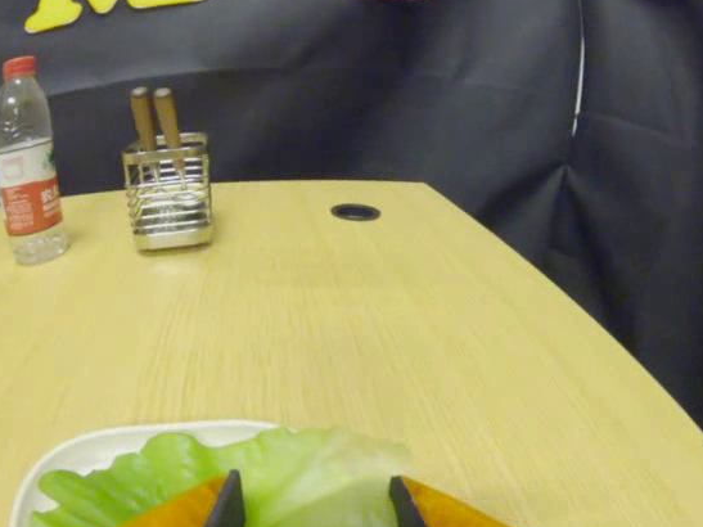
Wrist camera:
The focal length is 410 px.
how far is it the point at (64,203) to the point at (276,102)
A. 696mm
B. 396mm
B.
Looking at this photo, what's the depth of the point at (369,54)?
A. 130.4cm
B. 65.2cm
B.
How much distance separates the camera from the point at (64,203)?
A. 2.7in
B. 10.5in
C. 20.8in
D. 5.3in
C.
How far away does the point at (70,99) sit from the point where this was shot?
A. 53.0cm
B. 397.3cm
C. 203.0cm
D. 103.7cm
A.
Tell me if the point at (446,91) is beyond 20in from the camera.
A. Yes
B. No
A.
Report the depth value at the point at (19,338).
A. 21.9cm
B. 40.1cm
A.
